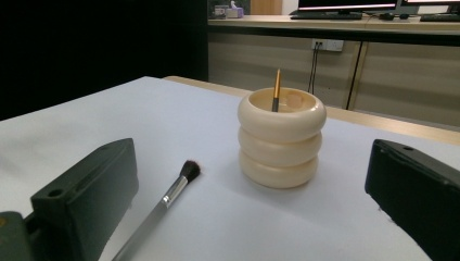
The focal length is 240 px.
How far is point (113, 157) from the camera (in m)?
0.071
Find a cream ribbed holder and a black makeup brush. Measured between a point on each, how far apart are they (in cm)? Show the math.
Cream ribbed holder: pixel (280, 138), depth: about 24.7 cm
Black makeup brush: pixel (190, 171), depth: about 30.1 cm
Gap across the image: about 11.2 cm
Depth gap = 30.1 - 24.7 = 5.4 cm
Straight-line distance = sqrt(gap across the image^2 + depth gap^2) = sqrt(11.2^2 + 5.4^2) = 12.4 cm
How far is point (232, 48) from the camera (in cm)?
177.3
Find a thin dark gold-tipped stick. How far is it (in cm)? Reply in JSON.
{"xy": [277, 97], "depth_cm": 29.6}
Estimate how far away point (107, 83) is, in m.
1.268
